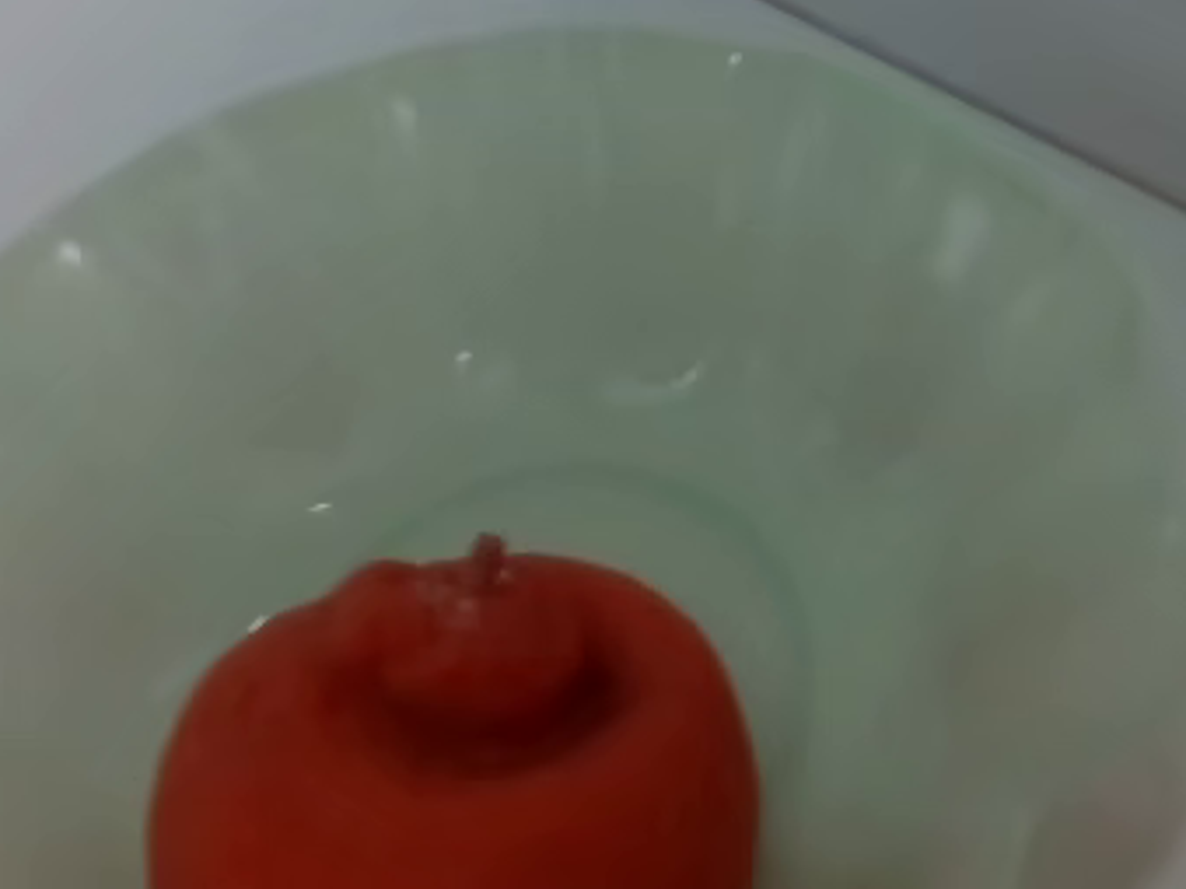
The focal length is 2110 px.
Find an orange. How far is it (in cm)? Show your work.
Location: (456, 796)
Opposite edges: (159, 770), (753, 770)
Size in pixels = 753 - 159 = 594 px
True size ≈ 8.3 cm
Distance = focal length · true size / size in pixels = 2110 · 8.3 / 594 = 29.5 cm
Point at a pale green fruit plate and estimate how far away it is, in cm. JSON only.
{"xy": [900, 344], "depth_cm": 38.6}
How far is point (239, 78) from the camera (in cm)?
47.6
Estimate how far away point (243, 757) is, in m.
0.29
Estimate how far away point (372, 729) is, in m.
0.29
